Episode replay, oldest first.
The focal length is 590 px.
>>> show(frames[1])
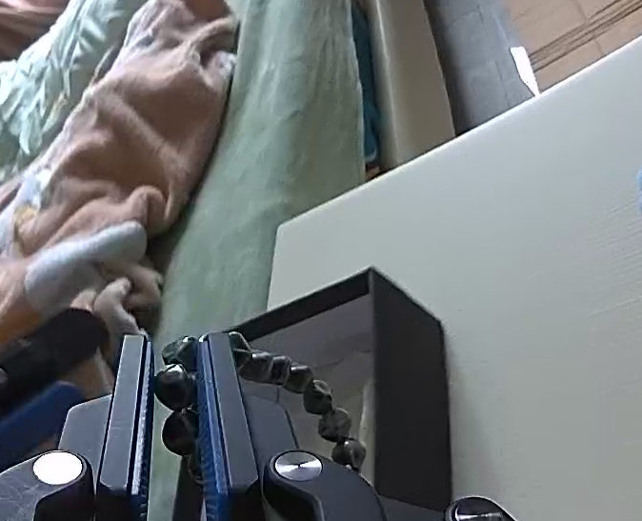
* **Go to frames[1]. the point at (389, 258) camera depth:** 31.9cm
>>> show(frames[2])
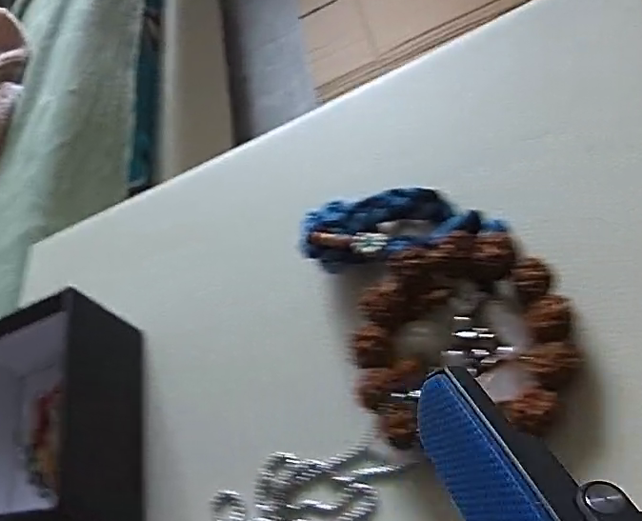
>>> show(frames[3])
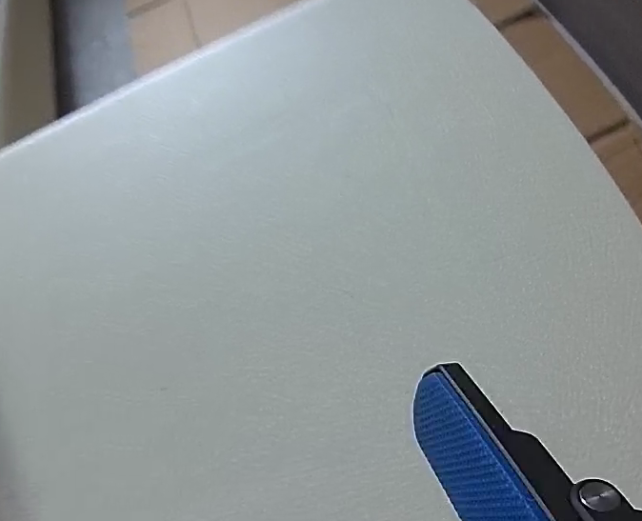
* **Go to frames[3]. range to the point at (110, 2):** 116.1cm
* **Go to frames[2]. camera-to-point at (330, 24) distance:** 111.3cm
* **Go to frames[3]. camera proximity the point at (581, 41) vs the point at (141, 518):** The point at (141, 518)
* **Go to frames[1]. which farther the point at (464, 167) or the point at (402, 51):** The point at (402, 51)
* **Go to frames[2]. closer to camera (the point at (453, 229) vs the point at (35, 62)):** The point at (453, 229)
